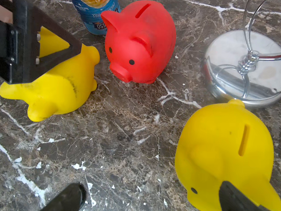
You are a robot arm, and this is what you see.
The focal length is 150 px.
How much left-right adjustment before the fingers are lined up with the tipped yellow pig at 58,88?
left 12.2 cm

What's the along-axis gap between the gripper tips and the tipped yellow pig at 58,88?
approx. 12.5 cm

